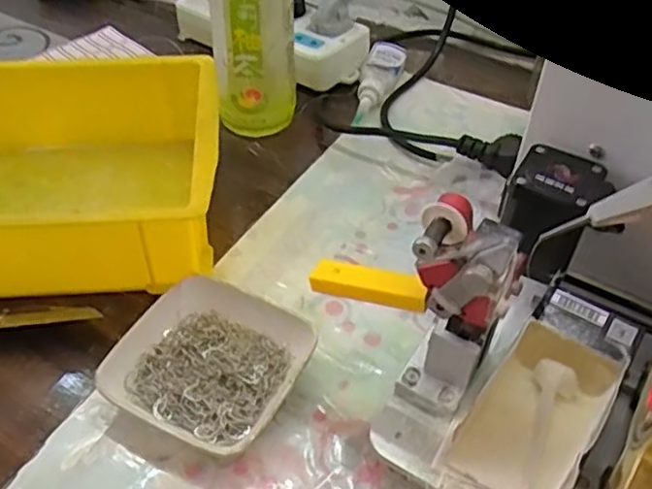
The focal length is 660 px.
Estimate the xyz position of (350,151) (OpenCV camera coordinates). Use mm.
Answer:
(20, -75, 532)

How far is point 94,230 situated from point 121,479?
13.6cm

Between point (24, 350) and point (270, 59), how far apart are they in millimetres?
266

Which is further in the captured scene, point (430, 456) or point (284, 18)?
point (284, 18)

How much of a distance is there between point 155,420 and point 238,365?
0.054 meters

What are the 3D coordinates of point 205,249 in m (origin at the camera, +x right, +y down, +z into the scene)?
(-0.078, 0.003, 0.427)

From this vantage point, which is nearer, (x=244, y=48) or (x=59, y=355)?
(x=59, y=355)

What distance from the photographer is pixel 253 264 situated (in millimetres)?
449

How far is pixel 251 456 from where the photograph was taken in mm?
345

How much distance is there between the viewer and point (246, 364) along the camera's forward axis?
1.229ft

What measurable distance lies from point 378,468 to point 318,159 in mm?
262

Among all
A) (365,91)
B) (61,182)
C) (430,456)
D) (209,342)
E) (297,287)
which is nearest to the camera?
(430,456)

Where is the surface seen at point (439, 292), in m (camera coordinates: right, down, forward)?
(0.048, 0.020, 0.280)

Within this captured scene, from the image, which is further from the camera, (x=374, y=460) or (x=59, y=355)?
(x=59, y=355)

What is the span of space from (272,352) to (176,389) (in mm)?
58

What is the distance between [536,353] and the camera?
1.151 ft

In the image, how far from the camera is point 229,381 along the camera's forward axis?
1.194 ft

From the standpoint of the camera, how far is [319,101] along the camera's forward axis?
1.879 ft

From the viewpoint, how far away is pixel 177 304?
15.59 inches

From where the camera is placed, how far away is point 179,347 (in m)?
0.380

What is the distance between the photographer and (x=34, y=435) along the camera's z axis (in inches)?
13.88

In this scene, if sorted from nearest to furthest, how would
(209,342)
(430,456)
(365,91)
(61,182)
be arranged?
1. (430,456)
2. (209,342)
3. (61,182)
4. (365,91)

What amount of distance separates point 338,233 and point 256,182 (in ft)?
0.290
